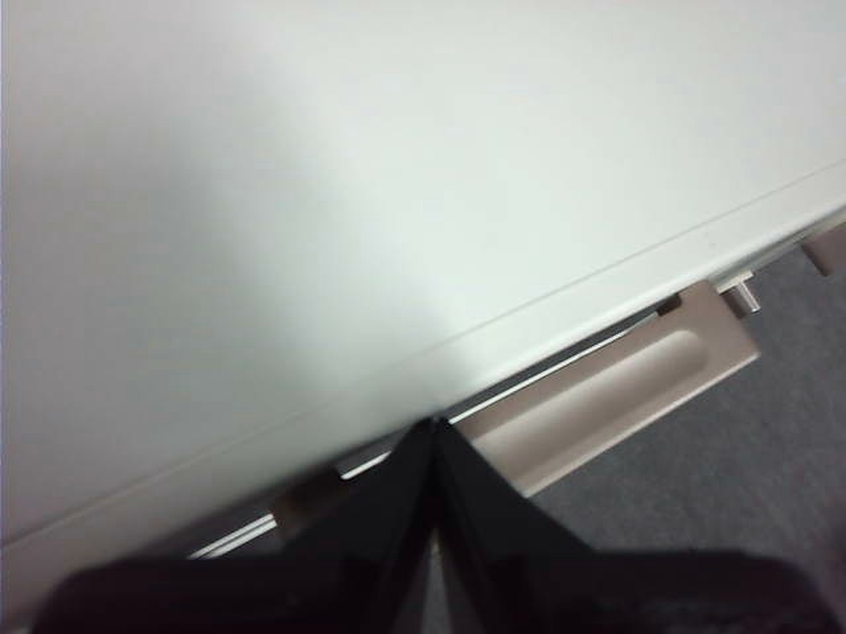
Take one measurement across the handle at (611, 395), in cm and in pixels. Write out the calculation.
Actual span ≈ 2.3 cm
Edges: (588, 355), (634, 433)
Span in the image = sqrt((634 - 588)^2 + (433 - 355)^2) = 91 px
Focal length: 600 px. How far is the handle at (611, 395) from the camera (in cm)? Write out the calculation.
Depth = focal length * actual span / span in the image = 600 * 2.3 / 91 = 15.2 cm
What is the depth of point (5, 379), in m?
0.10
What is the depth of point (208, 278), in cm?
11.1
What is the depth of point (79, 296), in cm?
10.4
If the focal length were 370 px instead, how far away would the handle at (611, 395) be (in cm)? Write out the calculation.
Depth = focal length * actual span / span in the image = 370 * 2.3 / 91 = 9.4 cm
